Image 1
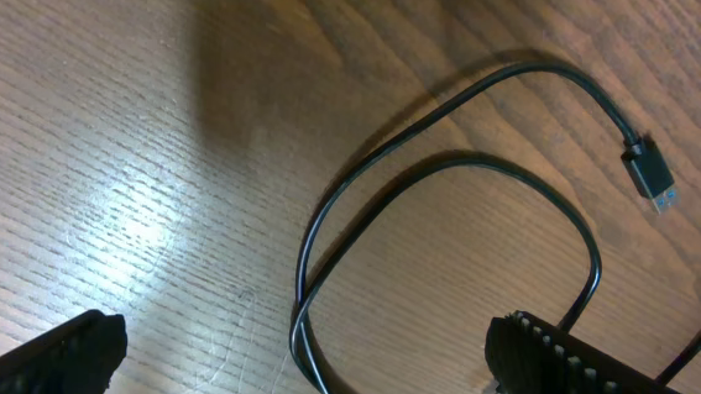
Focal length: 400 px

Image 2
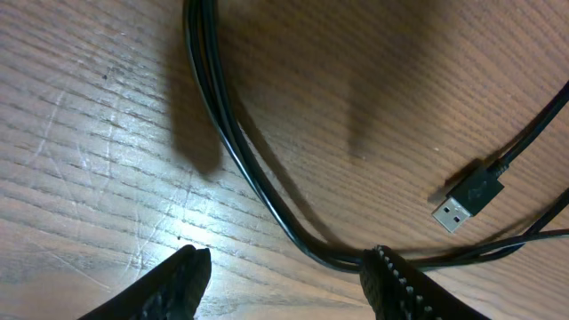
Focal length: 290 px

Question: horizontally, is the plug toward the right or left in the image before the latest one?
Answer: right

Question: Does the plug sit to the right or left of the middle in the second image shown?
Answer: right

